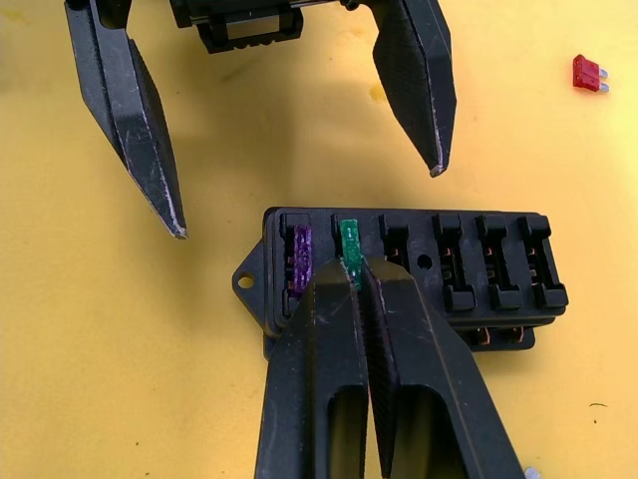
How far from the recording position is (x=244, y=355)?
126 millimetres

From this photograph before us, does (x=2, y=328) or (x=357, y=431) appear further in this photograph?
(x=2, y=328)

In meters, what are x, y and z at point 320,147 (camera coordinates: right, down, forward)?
(0.000, -0.037, 0.160)

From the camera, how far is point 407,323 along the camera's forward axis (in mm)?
69

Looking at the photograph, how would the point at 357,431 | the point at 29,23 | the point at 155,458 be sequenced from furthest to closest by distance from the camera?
the point at 29,23 > the point at 155,458 > the point at 357,431

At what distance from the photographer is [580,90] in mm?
202

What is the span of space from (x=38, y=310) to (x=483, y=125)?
7.48 inches

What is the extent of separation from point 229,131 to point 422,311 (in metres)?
0.114

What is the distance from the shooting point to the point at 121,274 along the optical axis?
12.8cm

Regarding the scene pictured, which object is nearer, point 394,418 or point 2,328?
point 394,418

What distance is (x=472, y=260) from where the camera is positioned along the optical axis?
12.2cm

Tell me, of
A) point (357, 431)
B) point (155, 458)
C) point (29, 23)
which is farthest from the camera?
point (29, 23)

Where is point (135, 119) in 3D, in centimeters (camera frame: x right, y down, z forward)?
(-4.7, -3.0, 9.8)

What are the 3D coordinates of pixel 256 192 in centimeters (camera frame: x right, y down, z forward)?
(-2.4, -1.7, 14.8)

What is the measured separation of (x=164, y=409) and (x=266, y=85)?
12.8 cm

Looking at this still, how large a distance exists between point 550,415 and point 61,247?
177mm

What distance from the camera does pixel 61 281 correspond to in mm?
124

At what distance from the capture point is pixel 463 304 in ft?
0.374

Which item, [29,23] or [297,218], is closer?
[297,218]

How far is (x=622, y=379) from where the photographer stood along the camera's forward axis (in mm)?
146

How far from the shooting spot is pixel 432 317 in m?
0.071

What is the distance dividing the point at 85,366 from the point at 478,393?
0.112 m
